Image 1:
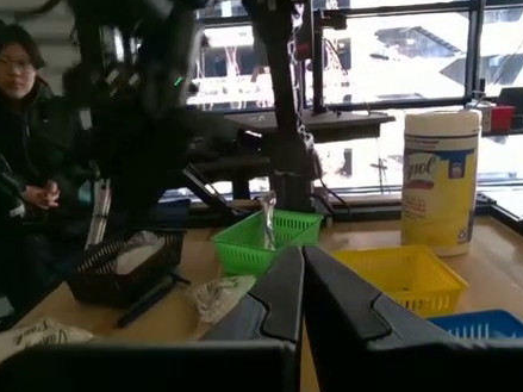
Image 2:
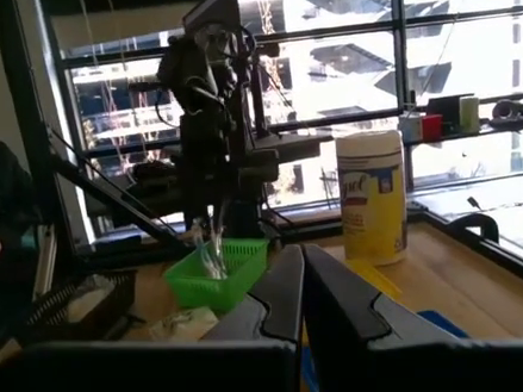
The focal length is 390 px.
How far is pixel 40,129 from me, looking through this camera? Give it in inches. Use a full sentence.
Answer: Pixel 40,129 has a depth from the camera of 26.8 inches.
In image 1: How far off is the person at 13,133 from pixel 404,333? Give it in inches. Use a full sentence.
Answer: Going straight from pixel 404,333 to the person at 13,133 covers 62.8 inches.
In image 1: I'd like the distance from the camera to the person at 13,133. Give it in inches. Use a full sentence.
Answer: The distance between the camera and the person at 13,133 comes out to 53.6 inches.
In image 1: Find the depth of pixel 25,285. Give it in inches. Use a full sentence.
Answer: Seen from the camera, pixel 25,285 lies at a depth of 52.9 inches.
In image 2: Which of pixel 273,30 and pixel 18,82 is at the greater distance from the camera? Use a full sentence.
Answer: Of pixel 273,30 and pixel 18,82, the one sitting further away is pixel 273,30.
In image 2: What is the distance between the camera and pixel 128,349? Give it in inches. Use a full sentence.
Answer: The depth of pixel 128,349 is 1.4 inches.
